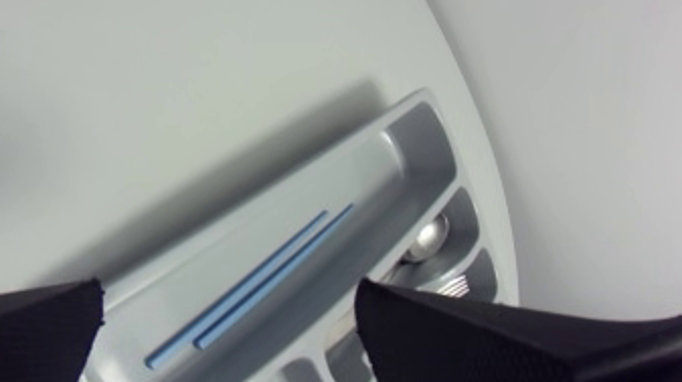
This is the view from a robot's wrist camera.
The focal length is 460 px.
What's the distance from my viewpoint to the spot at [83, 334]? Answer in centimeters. It's about 8.8 centimeters away.
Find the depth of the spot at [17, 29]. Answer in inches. That's 7.9 inches.
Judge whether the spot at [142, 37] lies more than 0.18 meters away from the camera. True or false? True
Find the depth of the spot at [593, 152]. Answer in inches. Approximately 23.0 inches.
